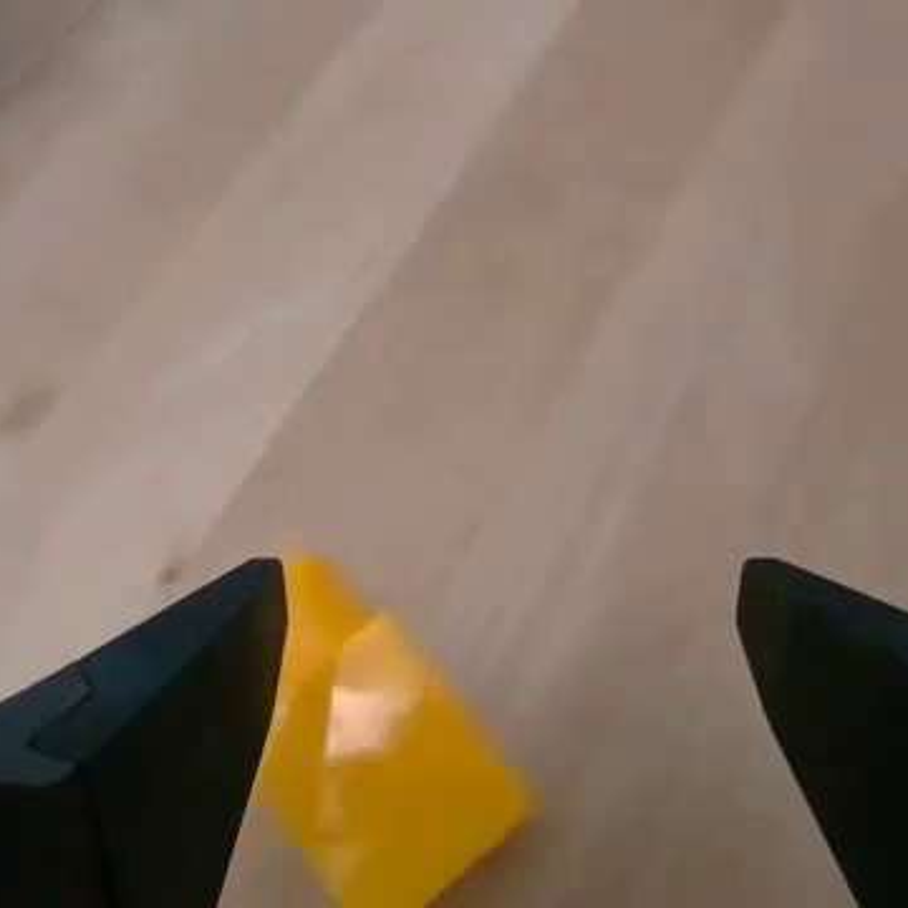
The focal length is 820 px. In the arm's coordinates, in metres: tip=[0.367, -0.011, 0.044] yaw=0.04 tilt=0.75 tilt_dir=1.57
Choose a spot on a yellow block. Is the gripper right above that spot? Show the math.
Yellow block: pixel (372, 742)
Spot straight below the gripper: (474, 666)
Gap right in the picture ≈ -0.019 m
Gap up in the picture ≈ -0.015 m
Picture right, in the arm's axes = (cos(yaw), sin(yaw)) = (cos(0.04), sin(0.04)) = (0.999, 0.040)
Picture up, in the arm's axes = (-sin(yaw), cos(yaw)) = (-0.040, 0.999)
Move = gap right × picture right + gap up × picture up = -0.019 × (0.999, 0.040) + (-0.015) × (-0.040, 0.999) = (-0.018, -0.016) m
New position = tip + move = (0.367, -0.011) + (-0.018, -0.016) = (0.349, -0.027) m
Distance to move = √((-0.018)² + (-0.016)²) = 0.024 m
Lined up (within 0.02 m)? 0.024 ≥ 0.02, so no
